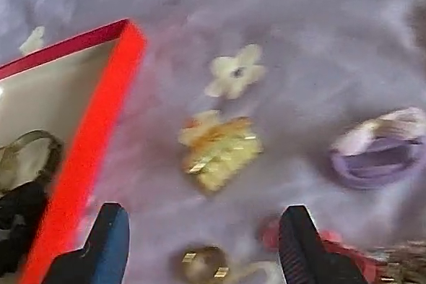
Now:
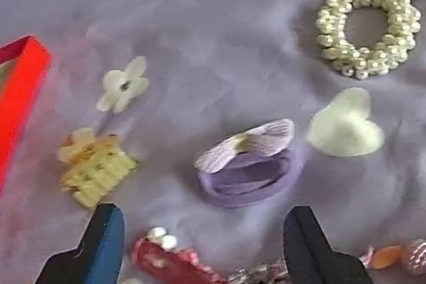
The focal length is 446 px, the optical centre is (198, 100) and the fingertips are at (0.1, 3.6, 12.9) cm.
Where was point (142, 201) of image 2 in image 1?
[269, 184]
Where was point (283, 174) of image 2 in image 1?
[415, 159]
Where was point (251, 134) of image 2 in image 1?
[386, 120]
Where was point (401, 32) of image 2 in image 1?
out of view
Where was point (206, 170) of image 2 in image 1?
[342, 153]
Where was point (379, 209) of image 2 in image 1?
out of view
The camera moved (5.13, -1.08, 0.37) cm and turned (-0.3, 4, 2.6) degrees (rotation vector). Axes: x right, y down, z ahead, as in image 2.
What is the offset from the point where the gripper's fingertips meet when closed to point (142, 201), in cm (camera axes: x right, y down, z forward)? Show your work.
Match in image 1: (269, 184)
Lens distortion: small
Without the rotation = (269, 184) rotated by (0.3, -4, -2.6) degrees = (241, 178)
Parallax in x = 241 − 142 = 99 px
Pixels from centre = 241 − 198 = 43 px
Depth = (focal length × move right − pixels from centre × move ahead) / parallax = (446 × 5.13 − 43 × 0.37) / 99 = (2287.98 − 15.91) / 99 = 2272.07 / 99 = 23.0 cm
Right of the camera = (x − centre x) × depth / focal length = (142 − 198) × 23.0 / 446 = -2.9 cm
Down from the camera = (y − centre y) × depth / focal length = (201 − 100) × 23.0 / 446 = 5.2 cm
From the fingertips = (right, down, depth) − fingertips = (-2.9, 5.2, 23.0) − (0.1, 3.6, 12.9) = (-3.0, 1.6, 10.1) cm
Between the fingers? no
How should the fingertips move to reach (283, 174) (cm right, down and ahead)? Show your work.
Match in image 1: (415, 159)
Lens distortion: too large to triangulate
Depth by eye ≈ 19.4 cm
Right of the camera = (x − centre x) × depth / focal length = (283 − 198) × 19.4 / 446 = 3.7 cm
Down from the camera = (y − centre y) × depth / focal length = (174 − 100) × 19.4 / 446 = 3.2 cm
From the fingertips = (right, down, depth) − fingertips = (3.7, 3.2, 19.4) − (0.1, 3.6, 12.9) = (3.6, -0.4, 6.5) cm
Between the fingers? no
